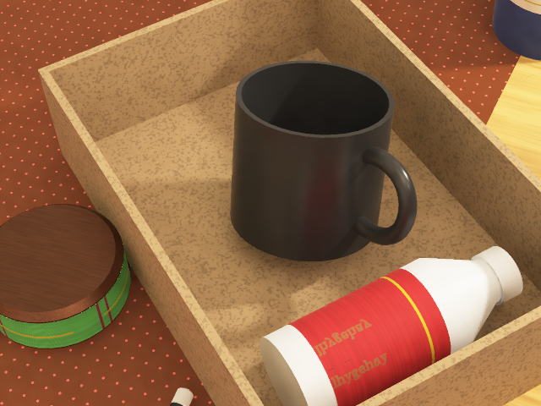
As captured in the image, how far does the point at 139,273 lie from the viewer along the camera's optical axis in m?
0.63

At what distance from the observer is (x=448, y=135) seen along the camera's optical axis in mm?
636

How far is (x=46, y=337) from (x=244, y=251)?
12.8 cm

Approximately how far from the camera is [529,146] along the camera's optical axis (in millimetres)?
691

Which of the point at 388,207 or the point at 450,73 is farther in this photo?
the point at 450,73

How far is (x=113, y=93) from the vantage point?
688 millimetres

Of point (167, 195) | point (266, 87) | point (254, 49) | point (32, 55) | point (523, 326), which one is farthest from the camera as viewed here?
point (32, 55)

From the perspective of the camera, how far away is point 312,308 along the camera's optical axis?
614mm

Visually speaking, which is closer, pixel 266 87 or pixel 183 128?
pixel 266 87

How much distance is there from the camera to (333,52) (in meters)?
0.73

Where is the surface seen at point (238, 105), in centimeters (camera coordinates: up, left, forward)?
(5.3, 1.7, 58.4)

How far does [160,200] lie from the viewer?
0.67m

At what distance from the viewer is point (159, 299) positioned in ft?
1.97

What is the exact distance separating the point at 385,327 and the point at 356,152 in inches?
3.78

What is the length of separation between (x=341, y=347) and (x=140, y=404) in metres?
0.12

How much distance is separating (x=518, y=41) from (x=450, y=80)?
5.6cm

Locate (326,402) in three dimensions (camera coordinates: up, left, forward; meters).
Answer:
(-0.099, -0.028, 0.530)
